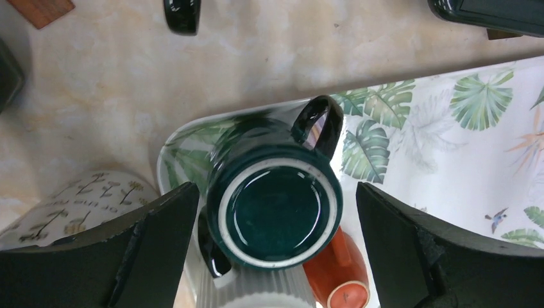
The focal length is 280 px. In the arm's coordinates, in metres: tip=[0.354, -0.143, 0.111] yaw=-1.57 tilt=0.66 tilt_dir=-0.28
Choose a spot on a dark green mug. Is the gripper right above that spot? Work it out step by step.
Dark green mug: at (276, 215)
Going straight down, the gripper lands at: (274, 186)
Gap right in the picture ≈ 0.002 m
Gap up in the picture ≈ -0.018 m
Picture right, in the arm's axes = (cos(yaw), sin(yaw)) = (cos(-1.57), sin(-1.57)) = (0.001, -1.000)
Picture up, in the arm's axes = (-sin(yaw), cos(yaw)) = (1.000, 0.001)
Move = gap right × picture right + gap up × picture up = 0.002 × (0.001, -1.000) + (-0.018) × (1.000, 0.001) = (-0.018, -0.002) m
Goal = tip + move = (0.354, -0.143) + (-0.018, -0.002) = (0.336, -0.145) m
Length of the move = √((-0.018)² + (-0.002)²) = 0.018 m
Lined up (within 0.02 m)? 0.018 < 0.02, so yes
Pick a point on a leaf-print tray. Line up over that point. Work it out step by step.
Leaf-print tray: at (448, 147)
Going straight down, the gripper lands at: (274, 186)
Gap right in the picture ≈ 0.193 m
Gap up in the picture ≈ -0.002 m
Picture right, in the arm's axes = (cos(yaw), sin(yaw)) = (cos(-1.57), sin(-1.57)) = (0.001, -1.000)
Picture up, in the arm's axes = (-sin(yaw), cos(yaw)) = (1.000, 0.001)
Move = gap right × picture right + gap up × picture up = 0.193 × (0.001, -1.000) + (-0.002) × (1.000, 0.001) = (-0.002, -0.193) m
Goal = tip + move = (0.354, -0.143) + (-0.002, -0.193) = (0.352, -0.336) m
Length of the move = √((-0.002)² + (-0.193)²) = 0.193 m
Lined up to begin with (within 0.02 m)? 0.193 ≥ 0.02, so no
